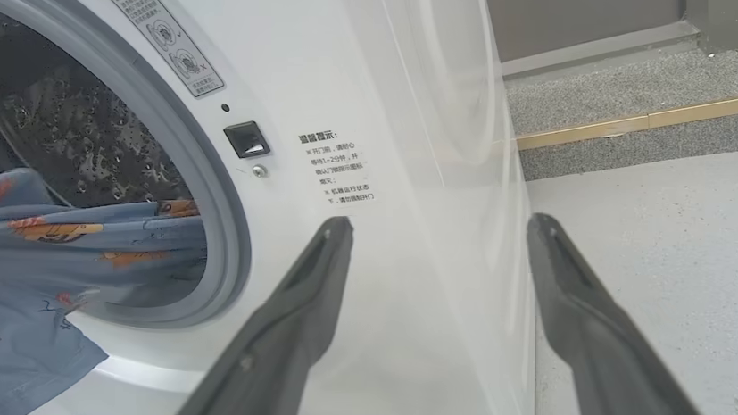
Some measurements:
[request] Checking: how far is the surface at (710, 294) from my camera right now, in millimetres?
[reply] 572 millimetres.
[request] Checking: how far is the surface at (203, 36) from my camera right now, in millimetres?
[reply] 250 millimetres.
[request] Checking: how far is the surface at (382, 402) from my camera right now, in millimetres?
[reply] 398 millimetres.
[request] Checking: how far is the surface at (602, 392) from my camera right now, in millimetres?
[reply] 68 millimetres.
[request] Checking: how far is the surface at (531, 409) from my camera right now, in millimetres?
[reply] 521 millimetres.
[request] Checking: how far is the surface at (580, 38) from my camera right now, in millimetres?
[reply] 978 millimetres.
